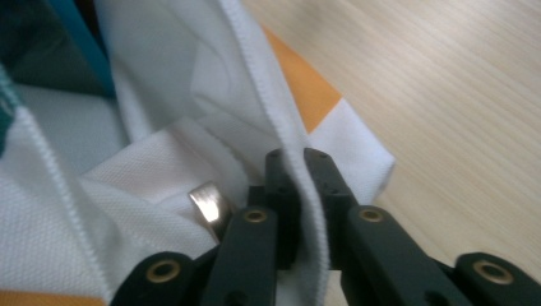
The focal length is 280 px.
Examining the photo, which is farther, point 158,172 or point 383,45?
point 383,45

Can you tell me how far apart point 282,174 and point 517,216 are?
0.135m

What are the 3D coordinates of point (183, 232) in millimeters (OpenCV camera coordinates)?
(-33, 30, 104)

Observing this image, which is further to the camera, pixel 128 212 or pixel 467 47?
pixel 467 47

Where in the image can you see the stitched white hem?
(268, 96)

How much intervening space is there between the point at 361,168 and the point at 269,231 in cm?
7.8

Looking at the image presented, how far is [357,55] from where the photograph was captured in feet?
0.580

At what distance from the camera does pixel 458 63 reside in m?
0.186

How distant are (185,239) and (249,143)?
0.047 m

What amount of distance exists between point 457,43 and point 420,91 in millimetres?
61

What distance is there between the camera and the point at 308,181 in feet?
0.270

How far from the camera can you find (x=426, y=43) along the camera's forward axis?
0.190m

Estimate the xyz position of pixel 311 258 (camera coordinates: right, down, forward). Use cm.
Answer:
(1.2, 3.0, 7.8)

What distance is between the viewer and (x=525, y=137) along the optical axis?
0.164 metres

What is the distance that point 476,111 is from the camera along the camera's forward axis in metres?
0.169

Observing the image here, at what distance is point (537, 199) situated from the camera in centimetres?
14.6

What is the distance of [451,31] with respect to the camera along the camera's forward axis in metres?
0.200

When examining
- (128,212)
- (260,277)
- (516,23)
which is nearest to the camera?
(260,277)
